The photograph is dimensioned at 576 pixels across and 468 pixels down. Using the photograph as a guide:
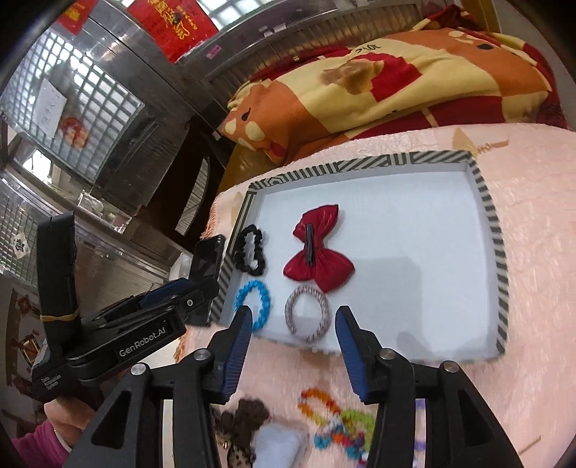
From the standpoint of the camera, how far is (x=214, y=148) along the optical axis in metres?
0.65

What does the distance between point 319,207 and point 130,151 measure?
0.82 metres

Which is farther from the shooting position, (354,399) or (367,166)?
(367,166)

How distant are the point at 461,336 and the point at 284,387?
193 mm

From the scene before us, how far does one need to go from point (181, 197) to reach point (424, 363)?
1.789 ft

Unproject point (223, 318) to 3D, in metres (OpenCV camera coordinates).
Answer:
(-0.090, 0.086, 0.283)

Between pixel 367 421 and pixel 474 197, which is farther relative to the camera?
pixel 474 197

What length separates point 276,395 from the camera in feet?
0.72

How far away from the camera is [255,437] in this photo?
0.575 ft

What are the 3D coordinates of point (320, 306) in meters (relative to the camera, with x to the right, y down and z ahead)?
(0.033, 0.055, 0.232)

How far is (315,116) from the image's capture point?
26.4 cm

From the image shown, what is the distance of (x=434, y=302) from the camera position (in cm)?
17.8

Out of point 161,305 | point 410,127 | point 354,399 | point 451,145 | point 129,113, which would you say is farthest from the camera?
point 129,113

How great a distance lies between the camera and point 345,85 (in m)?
0.23

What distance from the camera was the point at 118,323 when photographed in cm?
9.0

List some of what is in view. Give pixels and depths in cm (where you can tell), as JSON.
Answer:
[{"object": "red bow clip", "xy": [317, 252], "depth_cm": 25.2}, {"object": "black scrunchie", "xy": [250, 252], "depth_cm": 31.6}, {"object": "brown scrunchie", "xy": [248, 414], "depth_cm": 20.6}, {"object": "blue bead bracelet", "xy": [254, 299]}, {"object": "grey woven ring", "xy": [308, 313]}, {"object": "striped-rim tray", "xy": [493, 223]}]

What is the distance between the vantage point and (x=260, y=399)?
22.4cm

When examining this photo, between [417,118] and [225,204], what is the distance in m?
0.36
